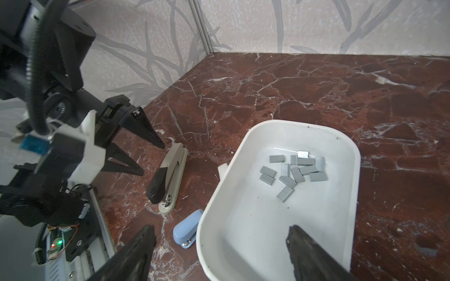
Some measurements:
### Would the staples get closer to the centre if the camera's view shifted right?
yes

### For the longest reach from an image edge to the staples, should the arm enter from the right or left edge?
left

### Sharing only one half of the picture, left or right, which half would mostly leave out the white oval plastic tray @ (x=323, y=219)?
left

